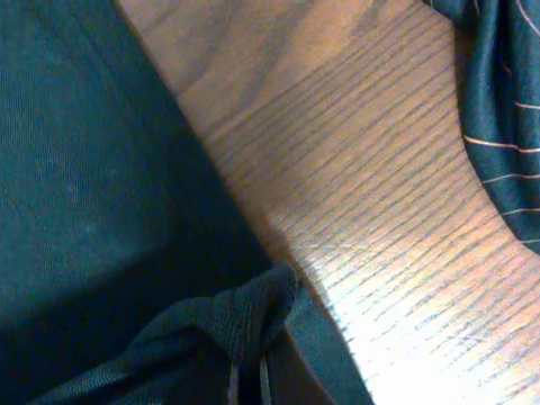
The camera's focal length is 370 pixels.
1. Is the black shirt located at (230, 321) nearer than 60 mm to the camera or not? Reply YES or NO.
NO
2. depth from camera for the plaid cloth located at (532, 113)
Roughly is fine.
12 cm
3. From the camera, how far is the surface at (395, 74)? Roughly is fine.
14 cm
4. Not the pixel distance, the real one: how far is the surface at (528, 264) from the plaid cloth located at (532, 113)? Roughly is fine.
6 cm
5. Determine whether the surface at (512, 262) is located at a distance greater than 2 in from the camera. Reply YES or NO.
YES
